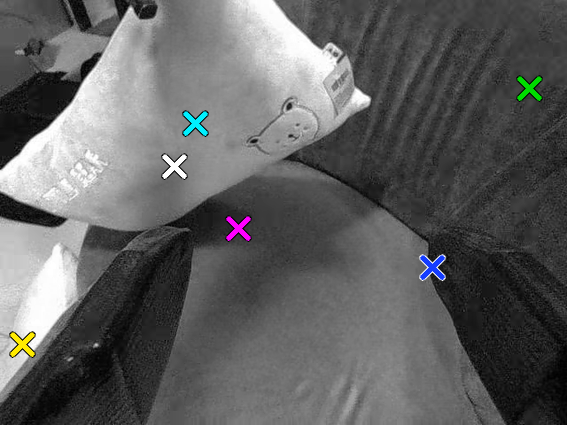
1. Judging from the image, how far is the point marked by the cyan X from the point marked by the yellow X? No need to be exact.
463 mm
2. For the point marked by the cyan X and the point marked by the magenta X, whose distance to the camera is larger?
the point marked by the magenta X
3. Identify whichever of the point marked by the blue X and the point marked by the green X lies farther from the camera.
the point marked by the green X
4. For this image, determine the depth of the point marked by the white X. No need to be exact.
395 mm
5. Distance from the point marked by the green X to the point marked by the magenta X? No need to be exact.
435 mm
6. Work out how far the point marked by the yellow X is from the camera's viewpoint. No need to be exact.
550 mm
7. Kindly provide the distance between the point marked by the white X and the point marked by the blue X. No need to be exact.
339 mm
